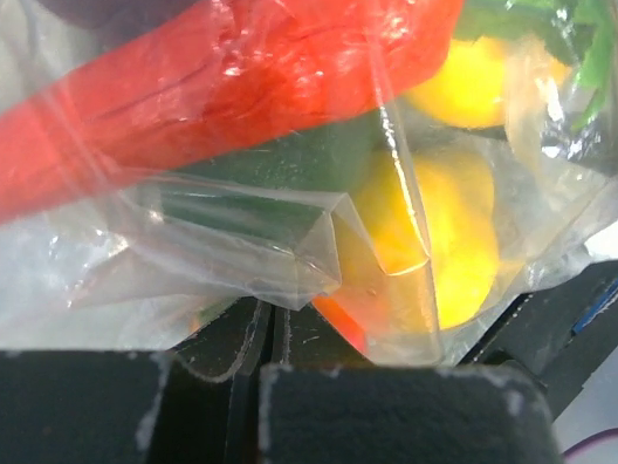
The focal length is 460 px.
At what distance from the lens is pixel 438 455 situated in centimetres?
3.0

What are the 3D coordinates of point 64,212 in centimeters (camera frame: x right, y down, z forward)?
(-9.1, -0.7, 16.8)

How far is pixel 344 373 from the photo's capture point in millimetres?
33

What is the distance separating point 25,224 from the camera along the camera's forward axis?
0.165 metres

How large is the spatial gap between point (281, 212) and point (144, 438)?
5.12 inches

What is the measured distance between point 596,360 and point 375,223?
0.934 feet

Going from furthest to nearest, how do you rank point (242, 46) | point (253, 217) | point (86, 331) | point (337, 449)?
point (86, 331) > point (253, 217) > point (242, 46) > point (337, 449)

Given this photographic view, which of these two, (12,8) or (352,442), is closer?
(352,442)

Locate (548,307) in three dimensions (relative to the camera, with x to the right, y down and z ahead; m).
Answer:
(0.158, 0.050, 0.306)

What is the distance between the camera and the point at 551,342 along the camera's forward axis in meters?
0.321

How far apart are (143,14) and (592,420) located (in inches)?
17.47

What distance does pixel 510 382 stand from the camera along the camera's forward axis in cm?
3.3

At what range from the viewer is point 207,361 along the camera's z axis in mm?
74

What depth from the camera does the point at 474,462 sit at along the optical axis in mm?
30

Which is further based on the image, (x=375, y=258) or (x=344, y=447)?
(x=375, y=258)

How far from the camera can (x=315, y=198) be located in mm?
164

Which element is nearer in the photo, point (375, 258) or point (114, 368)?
point (114, 368)

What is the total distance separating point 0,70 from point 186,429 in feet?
0.524

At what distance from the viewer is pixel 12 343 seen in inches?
7.20

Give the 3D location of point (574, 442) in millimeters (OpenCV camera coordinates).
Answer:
(225, 178, 393)

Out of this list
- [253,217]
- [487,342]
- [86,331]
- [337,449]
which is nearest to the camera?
[337,449]

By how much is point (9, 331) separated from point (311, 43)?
16.1cm
